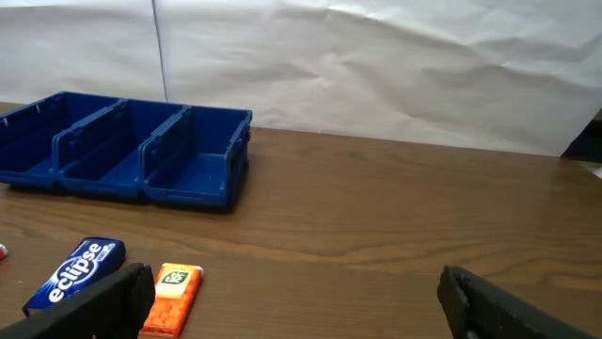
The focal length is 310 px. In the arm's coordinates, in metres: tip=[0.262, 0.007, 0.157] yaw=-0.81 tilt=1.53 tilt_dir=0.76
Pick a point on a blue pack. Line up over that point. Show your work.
Blue pack: pixel (97, 258)
Where the gripper would land: below the picture
Error right in the picture ~ -0.172 m
Error up in the picture ~ 0.122 m
Picture right, in the arm's axes = (cos(yaw), sin(yaw)) = (cos(-0.81), sin(-0.81)) = (0.689, -0.724)
Picture up, in the arm's axes = (-sin(yaw), cos(yaw)) = (0.724, 0.689)
Move = error right * picture right + error up * picture up = -0.172 * (0.689, -0.724) + 0.122 * (0.724, 0.689) = (-0.030, 0.209) m
Target = tip + move = (0.262, 0.007) + (-0.030, 0.209) = (0.232, 0.216) m
Length of the move = sqrt((-0.030)**2 + 0.209**2) = 0.211 m
Lined up already (within 0.02 m)? 0.211 >= 0.02, so no
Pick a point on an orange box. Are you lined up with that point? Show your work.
Orange box: pixel (179, 277)
Where the gripper would land: below the picture
Error right in the picture ~ -0.098 m
Error up in the picture ~ 0.115 m
Picture right, in the arm's axes = (cos(yaw), sin(yaw)) = (cos(-0.81), sin(-0.81)) = (0.689, -0.724)
Picture up, in the arm's axes = (-sin(yaw), cos(yaw)) = (0.724, 0.689)
Move = error right * picture right + error up * picture up = -0.098 * (0.689, -0.724) + 0.115 * (0.724, 0.689) = (0.016, 0.150) m
Target = tip + move = (0.262, 0.007) + (0.016, 0.150) = (0.278, 0.157) m
Length of the move = sqrt(0.016**2 + 0.150**2) = 0.151 m
Lined up (within 0.02 m)? 0.151 >= 0.02, so no
